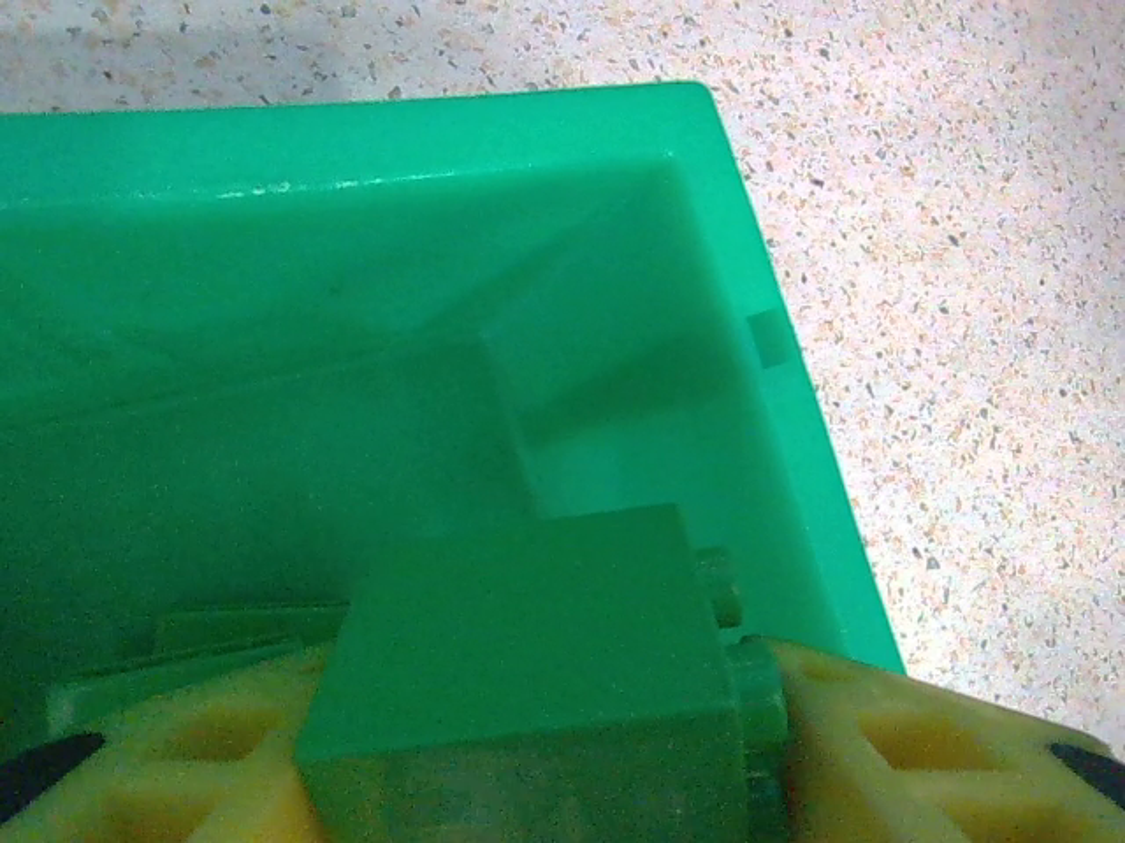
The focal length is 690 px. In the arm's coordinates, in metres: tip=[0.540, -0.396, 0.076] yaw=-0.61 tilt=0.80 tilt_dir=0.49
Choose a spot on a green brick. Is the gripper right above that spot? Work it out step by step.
Green brick: at (528, 648)
Going straight down, the gripper lands at: (571, 671)
Gap right in the picture ~ -0.016 m
Gap up in the picture ~ 0.005 m
Picture right, in the arm's axes = (cos(yaw), sin(yaw)) = (cos(-0.61), sin(-0.61)) = (0.820, -0.573)
Picture up, in the arm's axes = (-sin(yaw), cos(yaw)) = (0.573, 0.820)
Move = gap right * picture right + gap up * picture up = -0.016 * (0.820, -0.573) + 0.005 * (0.573, 0.820) = (-0.010, 0.013) m
New position = tip + move = (0.540, -0.396) + (-0.010, 0.013) = (0.530, -0.383) m
Distance to move = sqrt((-0.010)**2 + 0.013**2) = 0.016 m
Lined up (within 0.02 m)? 0.016 < 0.02, so yes
